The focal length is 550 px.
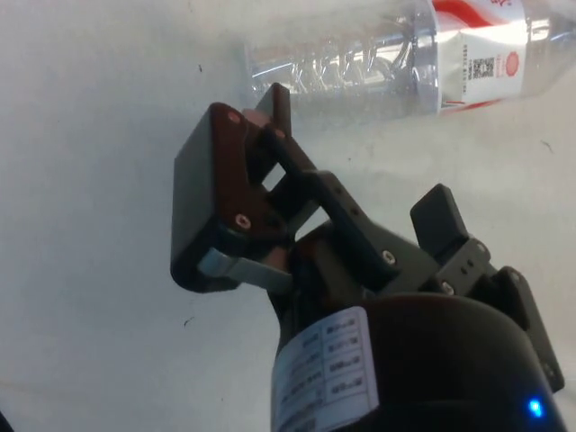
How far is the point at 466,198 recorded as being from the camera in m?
0.435

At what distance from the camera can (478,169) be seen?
41.9 cm

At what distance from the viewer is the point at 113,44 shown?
1.139ft

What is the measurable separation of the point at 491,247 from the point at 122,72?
0.323 meters

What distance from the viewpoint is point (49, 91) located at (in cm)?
36.5

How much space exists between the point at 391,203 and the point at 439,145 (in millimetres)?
60

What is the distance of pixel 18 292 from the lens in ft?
1.560

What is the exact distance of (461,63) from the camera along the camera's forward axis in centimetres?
30.7

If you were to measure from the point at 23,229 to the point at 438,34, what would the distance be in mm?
337

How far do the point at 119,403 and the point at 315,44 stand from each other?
1.398 feet

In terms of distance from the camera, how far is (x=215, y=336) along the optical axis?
522mm

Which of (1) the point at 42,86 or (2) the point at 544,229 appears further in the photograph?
(2) the point at 544,229

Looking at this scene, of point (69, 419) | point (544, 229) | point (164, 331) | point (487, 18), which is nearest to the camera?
point (487, 18)

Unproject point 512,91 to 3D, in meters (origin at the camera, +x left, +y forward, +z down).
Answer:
(-0.128, 0.317, -0.077)

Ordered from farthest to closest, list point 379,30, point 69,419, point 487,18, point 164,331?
1. point 69,419
2. point 164,331
3. point 379,30
4. point 487,18

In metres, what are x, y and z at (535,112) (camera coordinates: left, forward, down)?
(-0.174, 0.392, -0.081)

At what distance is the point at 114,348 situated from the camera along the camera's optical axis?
52.6 cm

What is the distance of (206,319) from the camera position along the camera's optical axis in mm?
508

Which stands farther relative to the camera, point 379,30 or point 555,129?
point 555,129

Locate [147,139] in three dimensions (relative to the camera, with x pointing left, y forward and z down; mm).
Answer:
(101, 390, -61)

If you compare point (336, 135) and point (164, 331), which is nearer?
point (336, 135)

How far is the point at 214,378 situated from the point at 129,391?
0.294 ft

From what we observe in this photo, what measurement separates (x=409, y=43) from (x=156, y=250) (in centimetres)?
25.9
